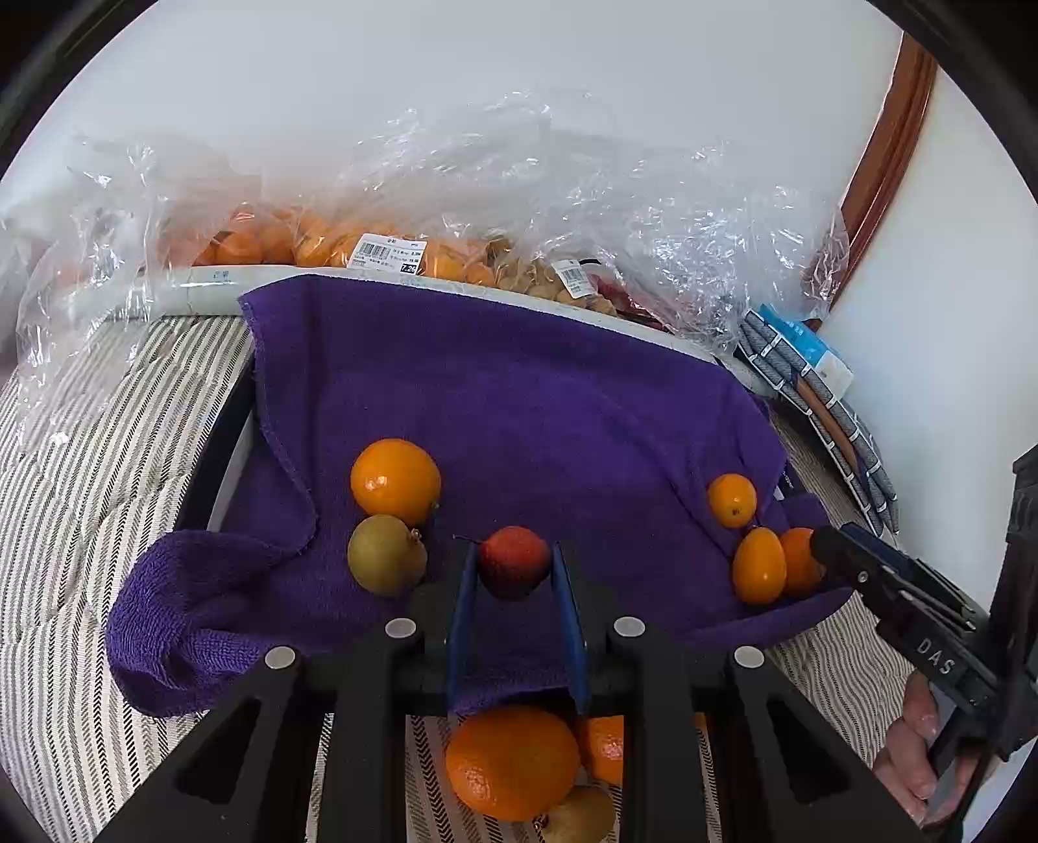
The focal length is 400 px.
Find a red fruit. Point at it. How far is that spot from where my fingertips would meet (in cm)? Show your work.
Where the fingertips would meet: at (512, 552), depth ~ 13.1 cm
Red fruit: at (513, 563), depth ~ 11.0 cm
Forward = object depth - fingertip depth = 11.0 - 13.1 = -2.1 cm
Right of the fingertips ~ 0.0 cm
Down from the fingertips ~ -0.2 cm
Total distance = sqrt(forward**2 + right**2 + down**2) = sqrt((-2.1)**2 + 0.0**2 + (-0.2)**2) = 2.1 cm
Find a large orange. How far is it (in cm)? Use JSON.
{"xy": [758, 569], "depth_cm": 16.6}
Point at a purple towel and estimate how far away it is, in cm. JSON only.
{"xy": [592, 437], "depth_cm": 22.4}
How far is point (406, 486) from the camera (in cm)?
13.7
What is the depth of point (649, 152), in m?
0.283
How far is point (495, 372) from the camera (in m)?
0.237
